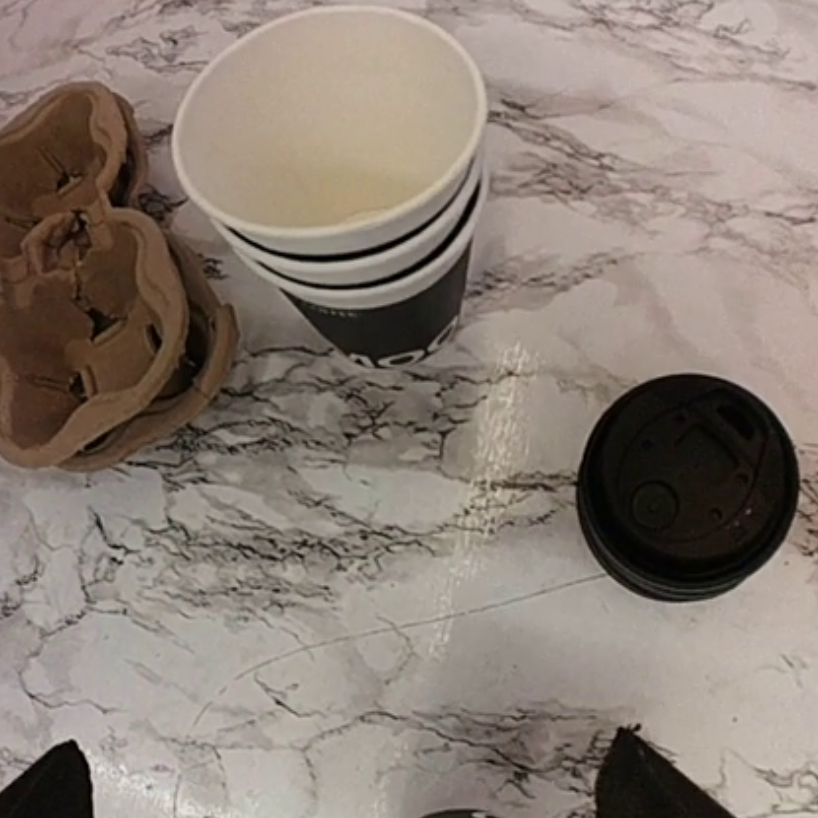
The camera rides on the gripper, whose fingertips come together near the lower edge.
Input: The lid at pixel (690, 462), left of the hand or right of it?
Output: right
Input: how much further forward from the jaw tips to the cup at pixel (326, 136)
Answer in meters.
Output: 0.159 meters
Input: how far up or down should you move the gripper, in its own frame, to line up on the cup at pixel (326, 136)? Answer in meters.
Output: 0.086 meters up
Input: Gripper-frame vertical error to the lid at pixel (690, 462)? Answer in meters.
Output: 0.021 meters down
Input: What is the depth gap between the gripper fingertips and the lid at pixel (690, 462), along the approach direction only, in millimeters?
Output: 144 millimeters
